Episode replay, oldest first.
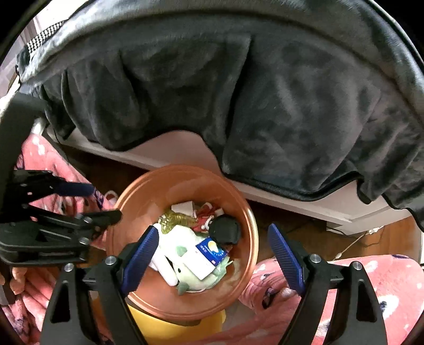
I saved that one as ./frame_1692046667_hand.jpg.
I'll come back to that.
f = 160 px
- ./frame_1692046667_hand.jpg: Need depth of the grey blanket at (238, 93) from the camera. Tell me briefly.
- Somewhere near 10.7 cm.
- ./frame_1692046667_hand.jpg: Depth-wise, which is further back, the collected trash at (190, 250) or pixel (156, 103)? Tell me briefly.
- That's the collected trash at (190, 250).
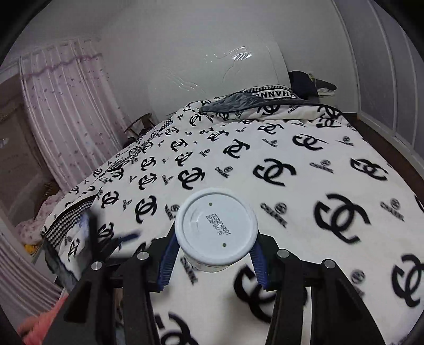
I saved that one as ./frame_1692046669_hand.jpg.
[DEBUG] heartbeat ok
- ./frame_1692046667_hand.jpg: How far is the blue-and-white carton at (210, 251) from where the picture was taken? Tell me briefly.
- Looks like 27.6 cm.
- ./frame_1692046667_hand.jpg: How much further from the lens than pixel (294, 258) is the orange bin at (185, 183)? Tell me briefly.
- Close to 23.2 cm.
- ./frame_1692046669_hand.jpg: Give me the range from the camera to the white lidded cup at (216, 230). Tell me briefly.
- Somewhere near 9.3 cm.
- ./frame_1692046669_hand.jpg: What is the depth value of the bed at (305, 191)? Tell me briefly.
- I'd estimate 30.7 cm.
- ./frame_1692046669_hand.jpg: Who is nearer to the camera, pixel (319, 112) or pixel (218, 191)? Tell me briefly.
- It looks like pixel (218, 191) is nearer.
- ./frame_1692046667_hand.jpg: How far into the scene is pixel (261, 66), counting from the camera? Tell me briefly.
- 8.2 cm from the camera.
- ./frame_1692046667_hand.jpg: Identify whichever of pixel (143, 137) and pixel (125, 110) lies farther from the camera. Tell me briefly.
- Pixel (143, 137), it's more distant.
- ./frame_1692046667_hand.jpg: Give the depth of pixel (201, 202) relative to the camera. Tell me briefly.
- Approximately 36.3 cm.
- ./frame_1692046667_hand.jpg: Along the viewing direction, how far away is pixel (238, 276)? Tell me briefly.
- Looks like 21.1 cm.
